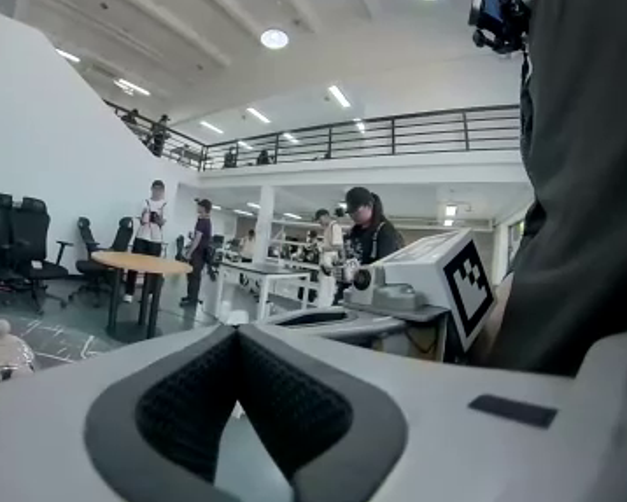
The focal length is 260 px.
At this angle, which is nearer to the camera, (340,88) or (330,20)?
(330,20)

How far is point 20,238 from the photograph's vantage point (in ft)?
5.296

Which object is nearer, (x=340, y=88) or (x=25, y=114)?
(x=25, y=114)

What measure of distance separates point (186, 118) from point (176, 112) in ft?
1.742

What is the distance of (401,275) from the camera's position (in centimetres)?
19.5

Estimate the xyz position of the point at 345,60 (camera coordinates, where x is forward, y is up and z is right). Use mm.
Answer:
(4956, 4045, 934)

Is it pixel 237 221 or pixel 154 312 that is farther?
pixel 237 221

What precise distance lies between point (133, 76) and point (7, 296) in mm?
7183

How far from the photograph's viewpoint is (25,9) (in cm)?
191.3

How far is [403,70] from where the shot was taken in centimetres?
491.1

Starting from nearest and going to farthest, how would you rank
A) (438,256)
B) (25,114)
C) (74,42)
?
1. (438,256)
2. (25,114)
3. (74,42)

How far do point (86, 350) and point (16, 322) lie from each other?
11.19 inches

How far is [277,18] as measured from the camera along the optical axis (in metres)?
4.373

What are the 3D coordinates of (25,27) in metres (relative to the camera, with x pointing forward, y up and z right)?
(1.349, 3.033, -3.800)

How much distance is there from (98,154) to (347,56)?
537.3cm

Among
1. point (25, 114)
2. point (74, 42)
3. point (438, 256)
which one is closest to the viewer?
point (438, 256)

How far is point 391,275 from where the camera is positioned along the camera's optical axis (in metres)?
0.206

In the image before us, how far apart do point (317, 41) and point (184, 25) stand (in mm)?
3163

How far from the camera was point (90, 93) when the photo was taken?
8.503 ft

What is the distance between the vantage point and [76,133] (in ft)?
8.306

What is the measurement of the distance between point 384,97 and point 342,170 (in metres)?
2.204

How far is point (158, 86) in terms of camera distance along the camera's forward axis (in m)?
6.123

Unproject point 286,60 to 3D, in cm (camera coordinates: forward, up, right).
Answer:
(532.2, 452.5, -41.3)
